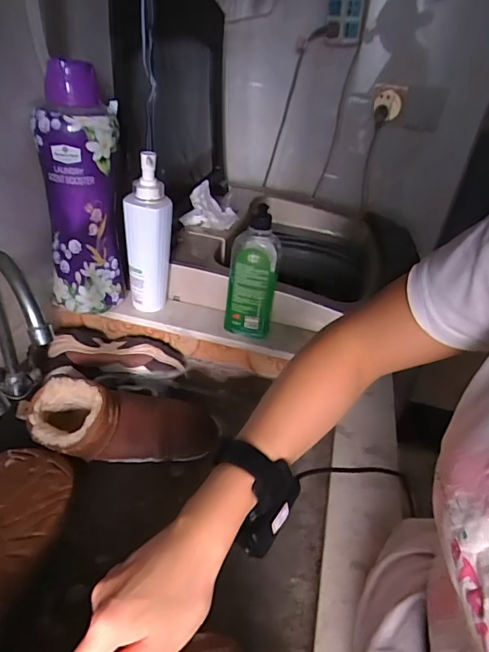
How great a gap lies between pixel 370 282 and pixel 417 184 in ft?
1.26

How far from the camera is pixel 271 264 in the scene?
2.169 feet

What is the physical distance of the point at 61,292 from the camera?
713 millimetres

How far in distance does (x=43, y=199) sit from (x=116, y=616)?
1.806ft

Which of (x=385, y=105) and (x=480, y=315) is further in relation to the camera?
(x=385, y=105)

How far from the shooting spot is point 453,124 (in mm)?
1260

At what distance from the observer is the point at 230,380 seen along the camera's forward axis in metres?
0.75

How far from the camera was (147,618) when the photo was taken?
28.4 cm

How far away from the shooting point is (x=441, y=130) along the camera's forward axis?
49.92 inches

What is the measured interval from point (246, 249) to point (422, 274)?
1.226 ft

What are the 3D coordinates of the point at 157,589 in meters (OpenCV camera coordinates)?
(-0.057, 0.173, 0.292)

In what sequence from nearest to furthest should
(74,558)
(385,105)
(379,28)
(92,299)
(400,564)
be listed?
(400,564) < (74,558) < (92,299) < (385,105) < (379,28)

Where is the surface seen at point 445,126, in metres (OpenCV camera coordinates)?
(0.570, -0.564, 1.261)

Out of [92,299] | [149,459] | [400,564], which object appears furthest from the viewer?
[92,299]

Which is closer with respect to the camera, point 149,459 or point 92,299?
point 149,459

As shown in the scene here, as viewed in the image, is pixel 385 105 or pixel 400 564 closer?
pixel 400 564

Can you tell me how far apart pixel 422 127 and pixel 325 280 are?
0.51 meters

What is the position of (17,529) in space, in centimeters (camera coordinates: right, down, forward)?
(-23.2, 20.8, 45.6)

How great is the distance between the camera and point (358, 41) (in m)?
1.18

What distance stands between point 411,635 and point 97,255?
1.976 feet

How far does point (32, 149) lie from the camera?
605 mm

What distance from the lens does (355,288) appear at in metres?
1.24

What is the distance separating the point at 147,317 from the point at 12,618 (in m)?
0.45
